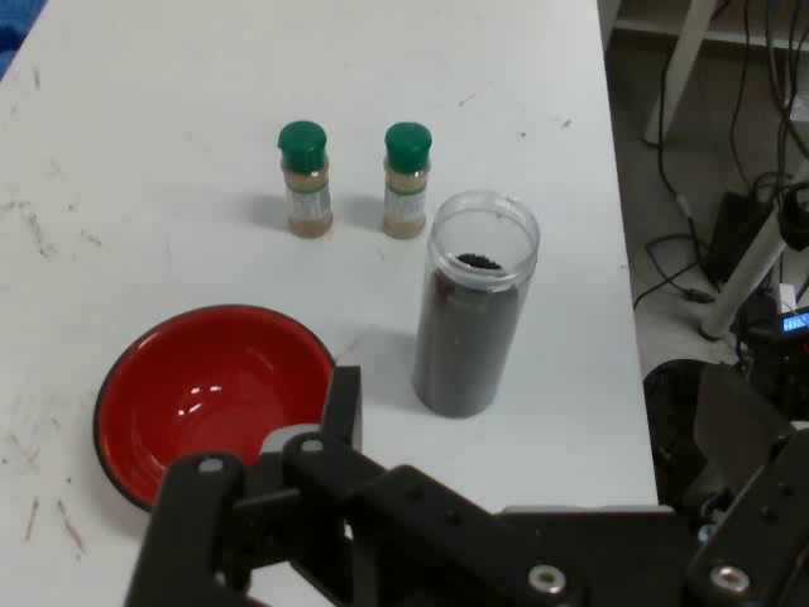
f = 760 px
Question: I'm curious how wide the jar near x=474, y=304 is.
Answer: Just about 6.0 centimetres.

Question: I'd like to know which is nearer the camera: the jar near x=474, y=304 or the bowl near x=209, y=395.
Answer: The jar is closer.

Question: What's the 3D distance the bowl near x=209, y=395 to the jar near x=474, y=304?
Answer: I'd say 22.0 centimetres.

